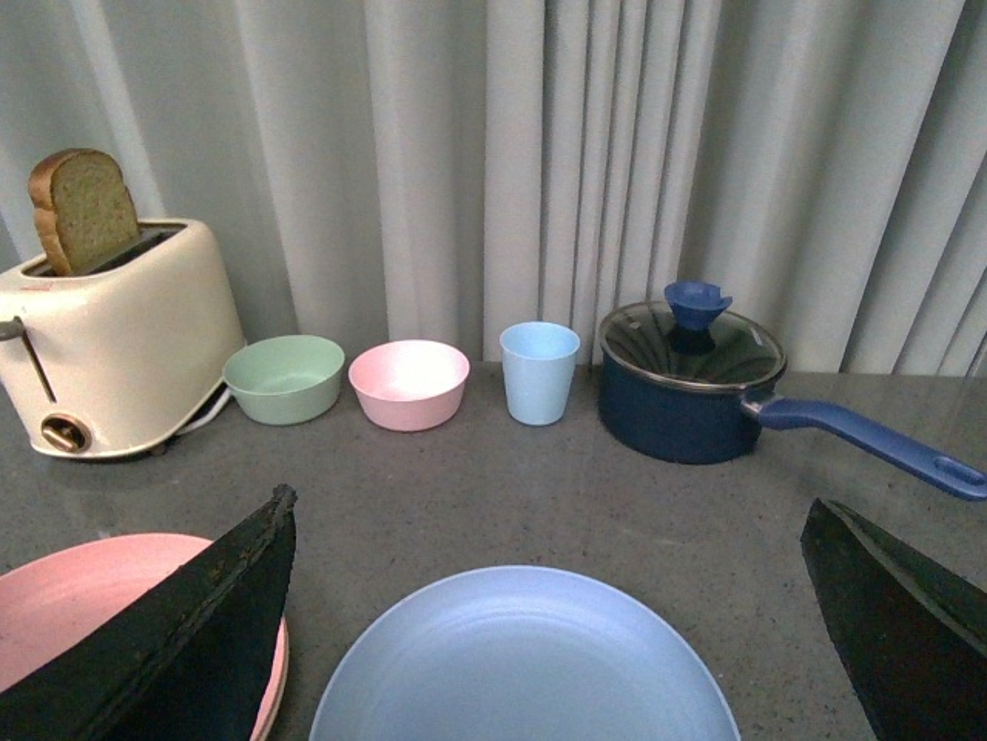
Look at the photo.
How far off is the pink plate near x=67, y=593 from the fingertips in each gripper direction?
11.3 in left, then 9.9 in down, then 7.8 in forward.
